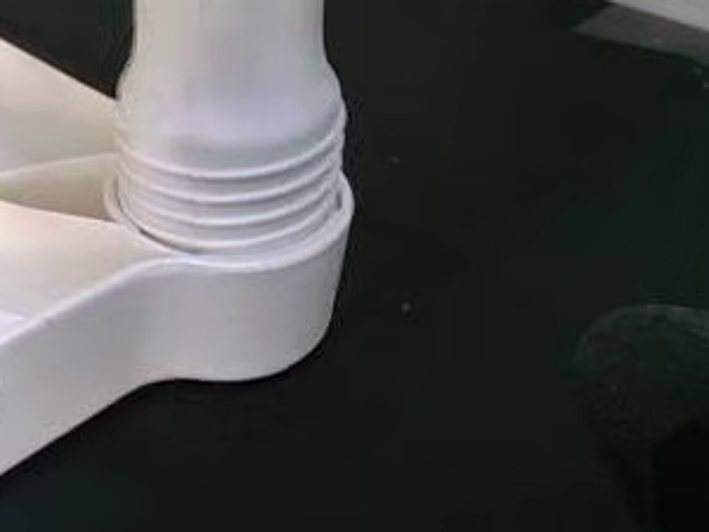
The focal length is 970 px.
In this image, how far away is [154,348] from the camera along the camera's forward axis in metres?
0.232

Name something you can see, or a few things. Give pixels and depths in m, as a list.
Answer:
- round corner socket (228,292): 0.227 m

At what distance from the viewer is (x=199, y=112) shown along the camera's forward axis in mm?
208

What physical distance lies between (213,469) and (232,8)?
10.2 cm

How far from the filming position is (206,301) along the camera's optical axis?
22.7 centimetres

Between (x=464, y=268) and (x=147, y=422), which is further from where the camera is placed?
(x=464, y=268)

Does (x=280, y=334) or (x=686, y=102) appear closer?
(x=280, y=334)

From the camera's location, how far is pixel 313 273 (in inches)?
9.31

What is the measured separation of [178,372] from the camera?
23.9 centimetres

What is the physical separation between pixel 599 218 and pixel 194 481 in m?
0.166

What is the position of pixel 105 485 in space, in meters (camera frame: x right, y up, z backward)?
(-0.055, -0.049, -0.214)

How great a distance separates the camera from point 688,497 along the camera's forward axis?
0.290 feet

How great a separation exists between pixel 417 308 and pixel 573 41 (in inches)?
8.16

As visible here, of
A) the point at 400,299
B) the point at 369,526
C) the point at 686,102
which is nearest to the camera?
the point at 369,526

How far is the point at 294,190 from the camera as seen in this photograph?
221mm

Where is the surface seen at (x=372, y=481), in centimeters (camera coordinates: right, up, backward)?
(0.4, -4.8, -22.5)

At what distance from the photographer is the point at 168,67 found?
206 millimetres
